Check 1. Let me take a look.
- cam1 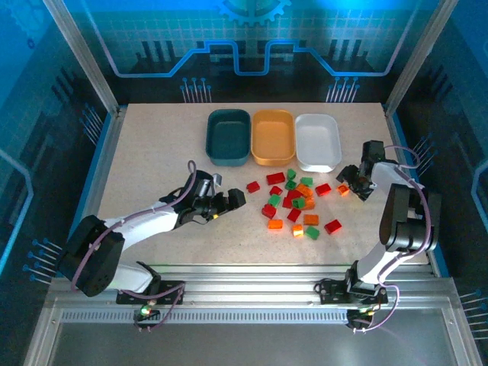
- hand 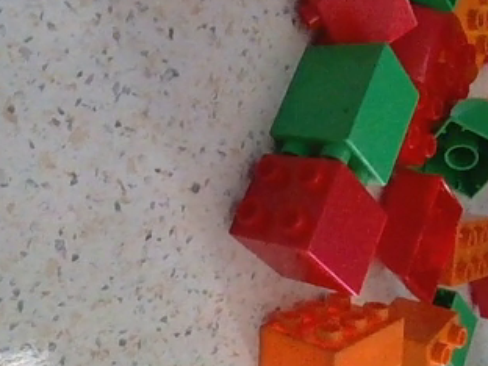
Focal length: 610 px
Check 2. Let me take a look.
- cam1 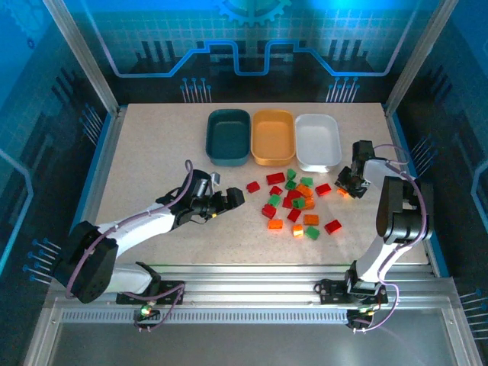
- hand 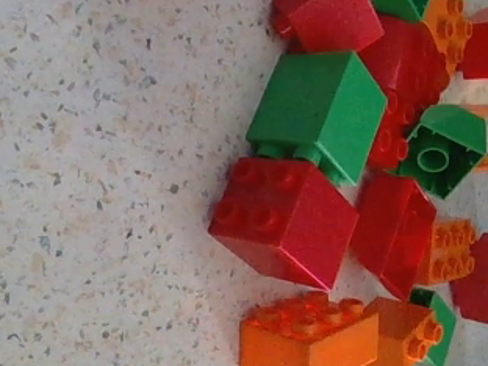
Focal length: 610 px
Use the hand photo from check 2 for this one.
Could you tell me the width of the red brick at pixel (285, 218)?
4.9 centimetres.

